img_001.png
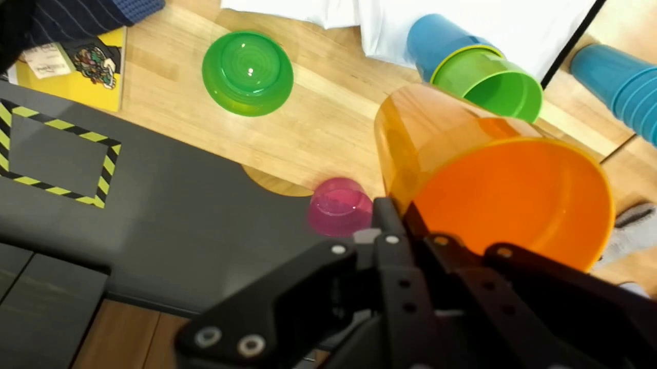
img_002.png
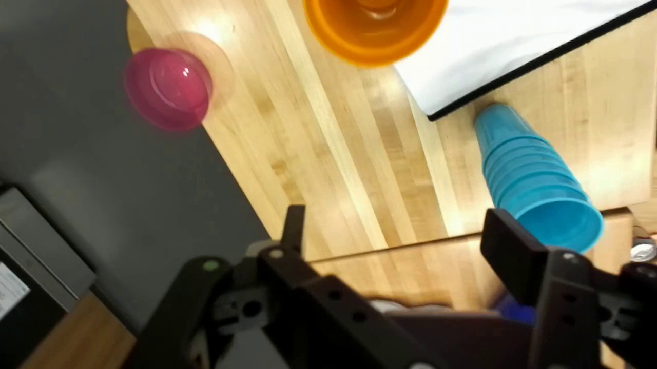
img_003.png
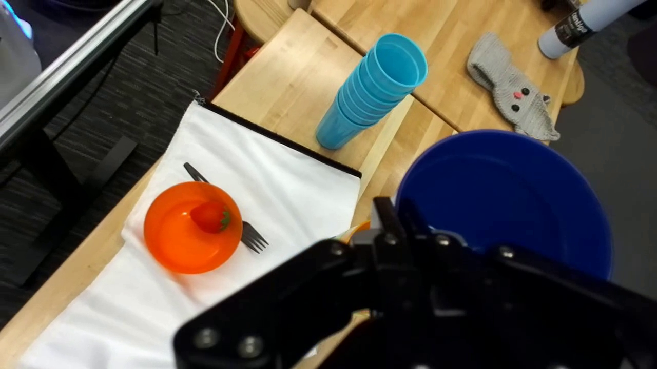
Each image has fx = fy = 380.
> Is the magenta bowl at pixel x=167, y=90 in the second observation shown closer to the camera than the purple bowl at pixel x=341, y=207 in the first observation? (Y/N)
Y.
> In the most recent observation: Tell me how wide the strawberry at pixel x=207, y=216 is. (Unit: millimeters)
42
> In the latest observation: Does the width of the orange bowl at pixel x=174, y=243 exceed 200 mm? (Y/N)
N.
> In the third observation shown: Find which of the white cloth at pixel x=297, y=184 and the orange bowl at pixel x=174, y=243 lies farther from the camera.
white cloth
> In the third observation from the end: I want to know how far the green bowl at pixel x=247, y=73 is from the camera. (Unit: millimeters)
532
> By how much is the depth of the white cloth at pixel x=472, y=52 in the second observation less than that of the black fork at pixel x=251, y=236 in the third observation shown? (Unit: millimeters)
82
